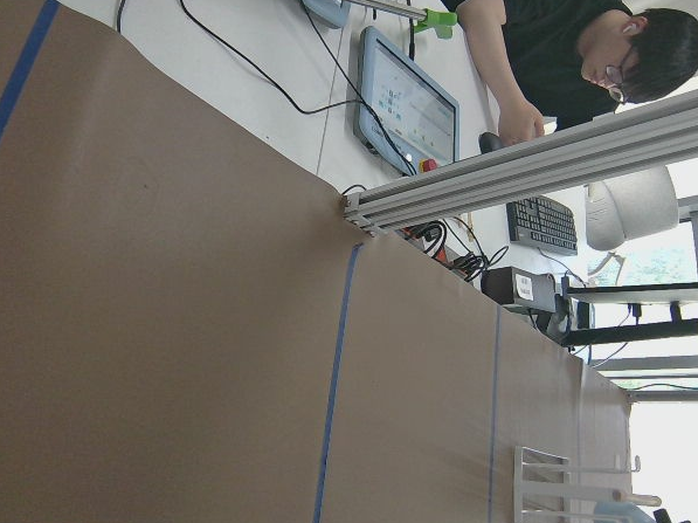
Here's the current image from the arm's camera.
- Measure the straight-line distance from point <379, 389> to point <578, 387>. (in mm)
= 728
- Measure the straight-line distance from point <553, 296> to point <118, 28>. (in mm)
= 1066
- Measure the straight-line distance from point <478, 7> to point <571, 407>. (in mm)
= 941
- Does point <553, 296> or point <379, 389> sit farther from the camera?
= point <553, 296>
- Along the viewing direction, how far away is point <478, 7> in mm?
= 1288
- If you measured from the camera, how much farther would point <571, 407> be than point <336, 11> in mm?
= 307
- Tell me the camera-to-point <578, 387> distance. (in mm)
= 1225
